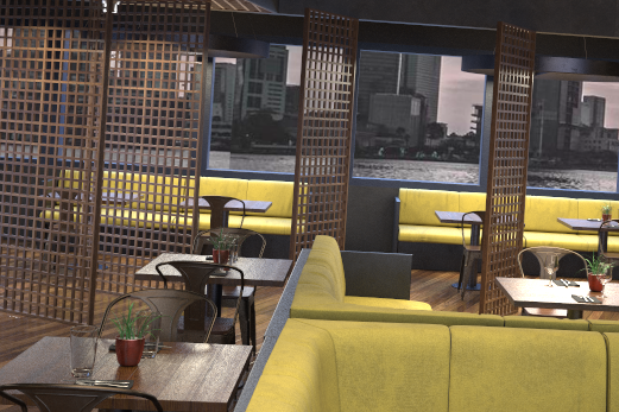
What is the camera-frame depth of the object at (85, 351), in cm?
393.7
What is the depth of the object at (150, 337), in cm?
428.5
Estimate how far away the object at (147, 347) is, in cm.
443.9
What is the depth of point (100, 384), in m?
3.790
